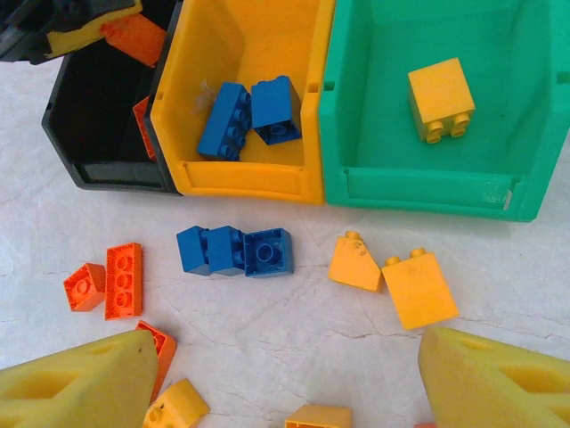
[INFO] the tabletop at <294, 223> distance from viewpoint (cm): 27.5
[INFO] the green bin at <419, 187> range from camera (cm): 20.7
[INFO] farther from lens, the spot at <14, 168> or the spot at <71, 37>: spot at <14, 168>
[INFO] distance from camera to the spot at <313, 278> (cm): 25.8
